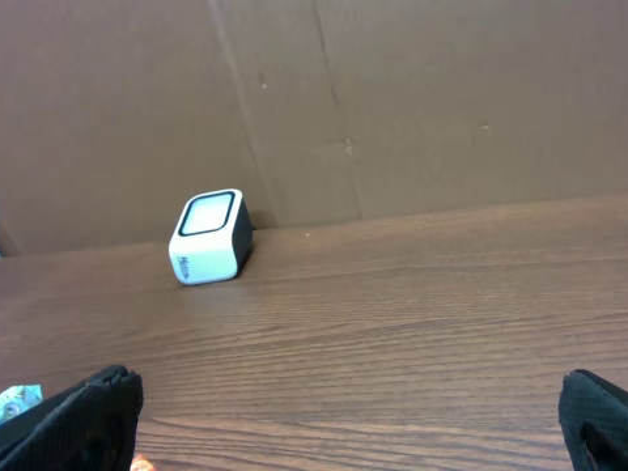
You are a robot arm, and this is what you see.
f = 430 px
For the fingers to line up with the green packet, the hand should shift thirty centimetres left.
Measured along the approach axis, the fingertips are short of the green packet by twenty centimetres.
In the camera picture, the vertical way to aim at the green packet is down.
